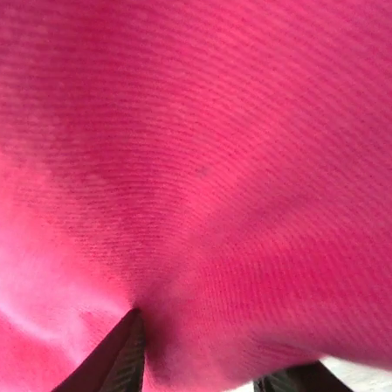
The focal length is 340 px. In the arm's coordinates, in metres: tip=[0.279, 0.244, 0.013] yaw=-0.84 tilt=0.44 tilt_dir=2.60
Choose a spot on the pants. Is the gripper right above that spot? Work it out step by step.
Pants: pixel (196, 165)
Spot straight below the gripper: (198, 326)
Offset right in the picture ≈ -0.003 m
Offset up in the picture ≈ 0.046 m
Picture right, in the arm's axes = (cos(yaw), sin(yaw)) = (cos(-0.84), sin(-0.84)) = (0.667, -0.745)
Picture up, in the arm's axes = (-sin(yaw), cos(yaw)) = (0.745, 0.667)
Move = offset right × picture right + offset up × picture up = -0.003 × (0.667, -0.745) + 0.046 × (0.745, 0.667) = (0.032, 0.033) m
Goal = tip + move = (0.279, 0.244) + (0.032, 0.033) = (0.311, 0.277) m
Length of the move = √(0.032² + 0.033²) = 0.046 m
Lined up (within 0.02 m)? 0.046 ≥ 0.02, so no
